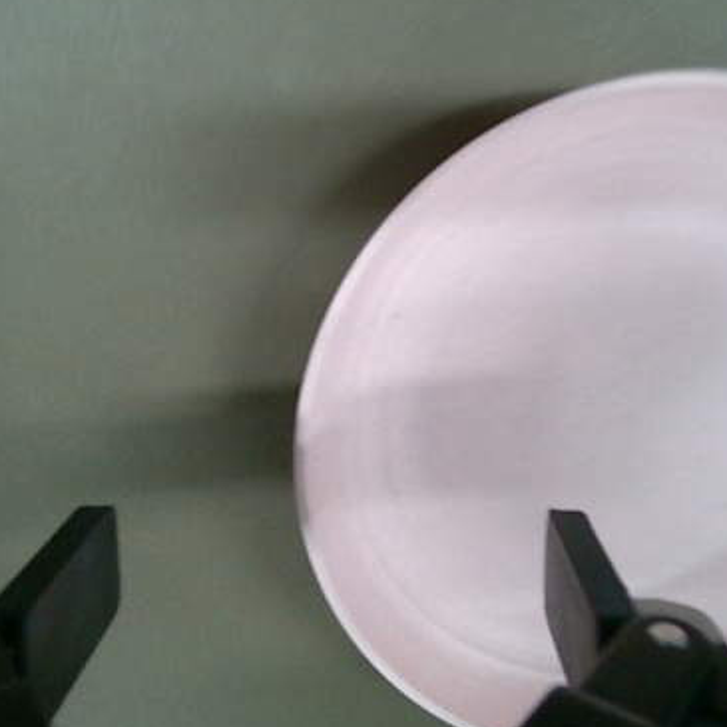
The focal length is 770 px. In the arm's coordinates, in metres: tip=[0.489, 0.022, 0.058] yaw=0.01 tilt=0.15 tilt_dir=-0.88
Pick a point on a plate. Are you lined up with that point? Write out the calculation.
Plate: at (688, 307)
Where the gripper would land: (324, 458)
Gap right in the picture ≈ 0.110 m
Gap up in the picture ≈ 0.033 m
Picture right, in the arm's axes = (cos(yaw), sin(yaw)) = (cos(0.01), sin(0.01)) = (1.000, 0.010)
Picture up, in the arm's axes = (-sin(yaw), cos(yaw)) = (-0.010, 1.000)
Move = gap right × picture right + gap up × picture up = 0.110 × (1.000, 0.010) + 0.033 × (-0.010, 1.000) = (0.110, 0.034) m
Goal = tip + move = (0.489, 0.022) + (0.110, 0.034) = (0.599, 0.056) m
Length of the move = √(0.110² + 0.034²) = 0.115 m
Lined up (within 0.02 m)? 0.115 ≥ 0.02, so no
